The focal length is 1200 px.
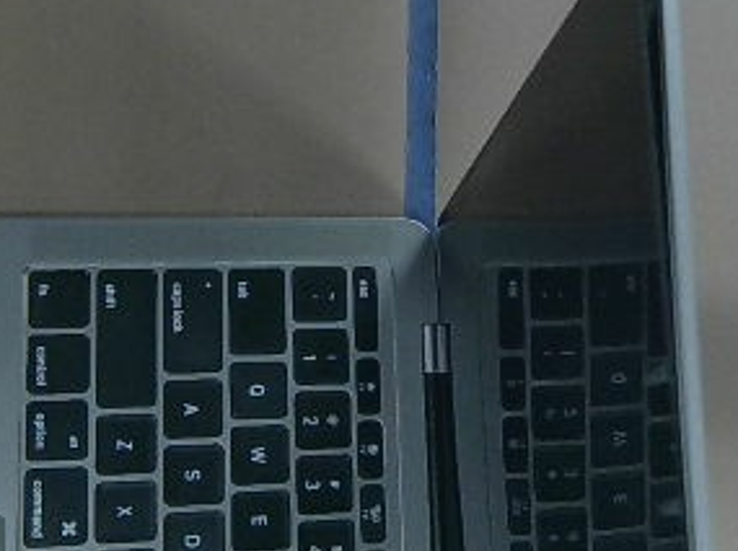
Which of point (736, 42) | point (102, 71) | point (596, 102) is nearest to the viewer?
point (596, 102)

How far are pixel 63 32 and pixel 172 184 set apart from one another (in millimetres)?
58

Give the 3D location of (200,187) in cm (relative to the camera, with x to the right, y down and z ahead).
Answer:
(-5.1, -2.7, 38.2)

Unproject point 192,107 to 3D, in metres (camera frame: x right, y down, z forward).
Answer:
(-0.054, -0.053, 0.387)

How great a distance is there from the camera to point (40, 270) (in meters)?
0.368

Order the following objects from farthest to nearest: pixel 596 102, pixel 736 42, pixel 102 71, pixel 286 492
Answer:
pixel 736 42
pixel 102 71
pixel 286 492
pixel 596 102

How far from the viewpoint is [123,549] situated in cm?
35.5

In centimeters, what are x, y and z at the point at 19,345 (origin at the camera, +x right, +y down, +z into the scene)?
(-10.0, 2.0, 36.4)

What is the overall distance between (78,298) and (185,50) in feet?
0.281

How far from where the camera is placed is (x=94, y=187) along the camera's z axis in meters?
0.379

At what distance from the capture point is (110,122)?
383 mm

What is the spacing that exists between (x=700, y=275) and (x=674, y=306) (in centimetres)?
23.9

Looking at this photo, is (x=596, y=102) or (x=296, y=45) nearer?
(x=596, y=102)

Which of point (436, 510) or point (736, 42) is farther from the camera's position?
point (736, 42)

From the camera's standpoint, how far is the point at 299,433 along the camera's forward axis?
36.5cm

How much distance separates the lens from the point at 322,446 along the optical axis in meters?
0.365

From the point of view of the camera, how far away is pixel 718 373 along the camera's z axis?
0.388 m

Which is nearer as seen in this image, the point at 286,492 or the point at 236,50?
the point at 286,492

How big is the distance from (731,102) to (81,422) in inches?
9.33

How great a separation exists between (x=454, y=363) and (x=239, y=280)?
0.070 m

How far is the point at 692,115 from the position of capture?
406 millimetres

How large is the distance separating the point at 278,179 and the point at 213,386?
6.8cm

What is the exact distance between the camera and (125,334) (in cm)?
36.7
